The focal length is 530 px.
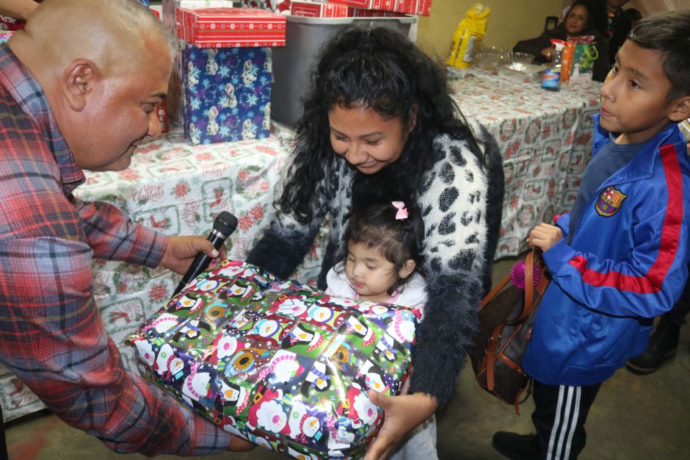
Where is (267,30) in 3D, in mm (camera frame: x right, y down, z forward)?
(-251, -645, 1714)

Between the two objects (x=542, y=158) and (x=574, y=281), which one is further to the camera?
(x=542, y=158)

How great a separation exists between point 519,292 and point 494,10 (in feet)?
10.3

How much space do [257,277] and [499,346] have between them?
0.70m

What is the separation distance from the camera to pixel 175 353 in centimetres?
98

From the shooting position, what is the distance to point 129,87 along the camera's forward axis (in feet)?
2.80

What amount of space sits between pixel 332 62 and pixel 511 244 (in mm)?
2090

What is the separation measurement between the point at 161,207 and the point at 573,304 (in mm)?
1203

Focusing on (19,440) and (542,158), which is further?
(542,158)

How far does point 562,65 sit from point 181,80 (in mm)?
2484

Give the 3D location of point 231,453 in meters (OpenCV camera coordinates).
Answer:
(-0.40, 0.78, 1.86)

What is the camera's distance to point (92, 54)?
0.81 meters

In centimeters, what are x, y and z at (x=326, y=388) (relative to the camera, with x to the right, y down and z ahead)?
(-3, 27, 89)

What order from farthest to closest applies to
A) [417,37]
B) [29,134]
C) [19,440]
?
[417,37], [19,440], [29,134]

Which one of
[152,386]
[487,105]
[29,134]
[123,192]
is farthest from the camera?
[487,105]

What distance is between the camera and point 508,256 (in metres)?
3.12

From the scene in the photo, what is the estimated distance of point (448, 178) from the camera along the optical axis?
1.23 metres

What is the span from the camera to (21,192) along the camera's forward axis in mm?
726

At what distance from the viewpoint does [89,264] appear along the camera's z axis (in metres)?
0.80

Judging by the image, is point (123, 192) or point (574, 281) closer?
point (574, 281)

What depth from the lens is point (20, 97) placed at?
2.57 ft

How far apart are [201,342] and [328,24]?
1.25m

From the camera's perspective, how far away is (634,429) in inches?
81.7
